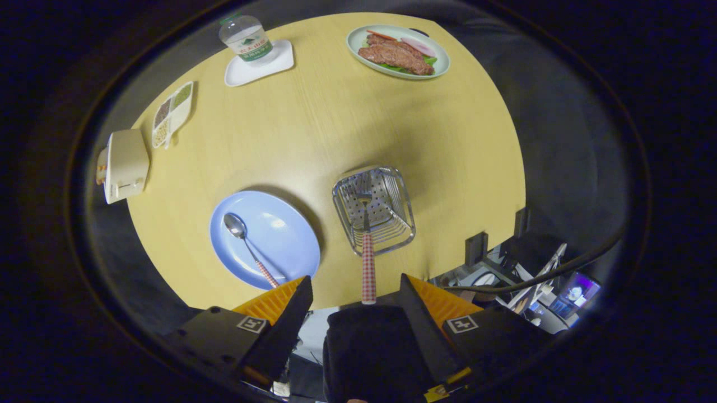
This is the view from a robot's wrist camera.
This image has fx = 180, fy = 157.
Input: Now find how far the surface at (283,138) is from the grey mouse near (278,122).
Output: I can't tell, because I don't see any grey mouse.
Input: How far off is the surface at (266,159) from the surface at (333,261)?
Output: It comes to 23 centimetres.
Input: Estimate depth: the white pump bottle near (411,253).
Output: There isn't a white pump bottle in this view.
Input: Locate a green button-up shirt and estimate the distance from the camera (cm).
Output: The camera can't see the green button-up shirt from here.
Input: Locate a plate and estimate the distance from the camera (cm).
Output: (279,235), 29 centimetres
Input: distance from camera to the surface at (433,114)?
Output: Looks like 27 centimetres.
